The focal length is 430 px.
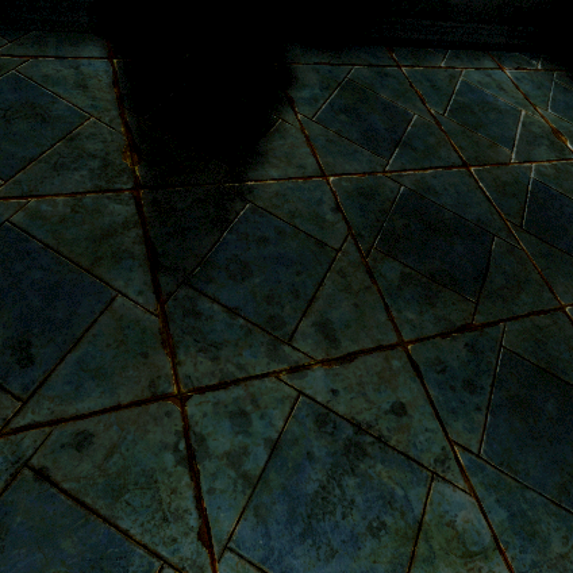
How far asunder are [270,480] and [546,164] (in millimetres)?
3785

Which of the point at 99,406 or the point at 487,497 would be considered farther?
the point at 487,497

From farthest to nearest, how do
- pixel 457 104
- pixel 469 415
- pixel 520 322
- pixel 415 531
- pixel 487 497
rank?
pixel 457 104 > pixel 520 322 > pixel 469 415 > pixel 487 497 > pixel 415 531

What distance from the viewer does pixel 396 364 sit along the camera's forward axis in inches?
102

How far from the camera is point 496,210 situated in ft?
11.7

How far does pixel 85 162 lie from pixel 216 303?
130 cm

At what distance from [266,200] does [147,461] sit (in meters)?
1.79

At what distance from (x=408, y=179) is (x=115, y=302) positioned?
242 cm

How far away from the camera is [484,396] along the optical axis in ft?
8.68

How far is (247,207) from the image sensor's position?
9.52ft

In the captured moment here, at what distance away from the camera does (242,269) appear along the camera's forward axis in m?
2.64

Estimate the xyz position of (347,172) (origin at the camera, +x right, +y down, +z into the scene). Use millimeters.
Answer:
(468, -882, 3339)

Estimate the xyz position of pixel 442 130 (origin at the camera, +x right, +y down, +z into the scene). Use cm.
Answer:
(140, -141, 395)

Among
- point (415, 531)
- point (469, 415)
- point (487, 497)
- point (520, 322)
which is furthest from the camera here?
point (520, 322)

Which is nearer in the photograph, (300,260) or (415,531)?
(415,531)

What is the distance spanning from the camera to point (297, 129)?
3447mm

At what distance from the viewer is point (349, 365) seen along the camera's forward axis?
251cm

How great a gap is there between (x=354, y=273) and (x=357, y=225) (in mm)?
422

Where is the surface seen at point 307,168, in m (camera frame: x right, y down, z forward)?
(0.15, -0.89, 3.25)

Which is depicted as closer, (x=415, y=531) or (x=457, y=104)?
(x=415, y=531)

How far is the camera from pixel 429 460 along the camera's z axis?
236 cm

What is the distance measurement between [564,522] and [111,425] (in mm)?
2383

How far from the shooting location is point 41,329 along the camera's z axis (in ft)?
7.02
